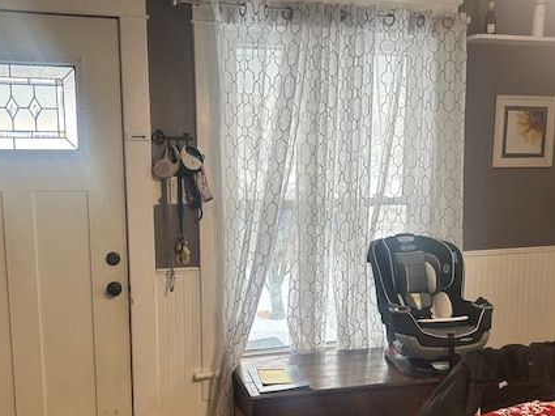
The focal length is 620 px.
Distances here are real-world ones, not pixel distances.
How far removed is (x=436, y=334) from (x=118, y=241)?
4.94ft

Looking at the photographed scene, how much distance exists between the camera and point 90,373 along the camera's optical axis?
2830 mm

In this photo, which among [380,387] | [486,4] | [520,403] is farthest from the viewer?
[486,4]

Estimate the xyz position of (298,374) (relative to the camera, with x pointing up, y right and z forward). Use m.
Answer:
(-0.76, 0.09, 2.75)

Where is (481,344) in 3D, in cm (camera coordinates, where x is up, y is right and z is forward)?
(-62, 93, 278)

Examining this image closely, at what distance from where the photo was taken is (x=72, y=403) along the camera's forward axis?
111 inches

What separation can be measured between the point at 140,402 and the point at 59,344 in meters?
0.47

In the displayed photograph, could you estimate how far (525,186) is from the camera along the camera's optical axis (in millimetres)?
3485

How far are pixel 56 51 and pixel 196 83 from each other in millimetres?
605

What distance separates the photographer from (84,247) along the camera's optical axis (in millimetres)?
2780

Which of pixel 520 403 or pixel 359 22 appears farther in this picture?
pixel 359 22

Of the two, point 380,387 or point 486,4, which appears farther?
point 486,4

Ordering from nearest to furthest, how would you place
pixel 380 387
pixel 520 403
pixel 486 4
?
pixel 520 403
pixel 380 387
pixel 486 4

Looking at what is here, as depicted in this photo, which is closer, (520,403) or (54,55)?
(520,403)

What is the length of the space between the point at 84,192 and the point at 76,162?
0.44 ft

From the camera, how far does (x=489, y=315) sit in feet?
9.12

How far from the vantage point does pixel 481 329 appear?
2759mm

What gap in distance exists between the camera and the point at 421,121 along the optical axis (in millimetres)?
3098

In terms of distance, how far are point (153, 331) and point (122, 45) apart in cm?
130

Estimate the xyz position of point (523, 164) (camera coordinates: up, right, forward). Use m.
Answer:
(0.24, 1.37, 3.46)

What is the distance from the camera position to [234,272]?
2900 mm

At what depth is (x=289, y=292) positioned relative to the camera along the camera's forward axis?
9.80ft

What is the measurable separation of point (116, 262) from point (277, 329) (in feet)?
2.84
